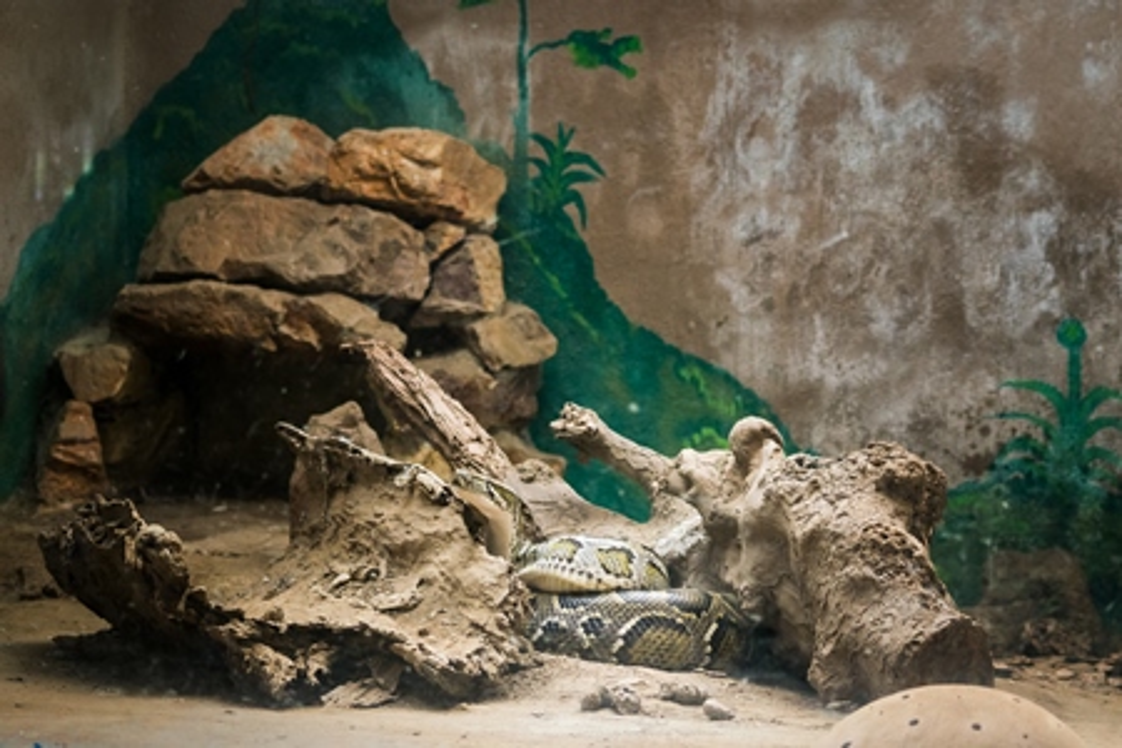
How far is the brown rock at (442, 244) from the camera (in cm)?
853.1
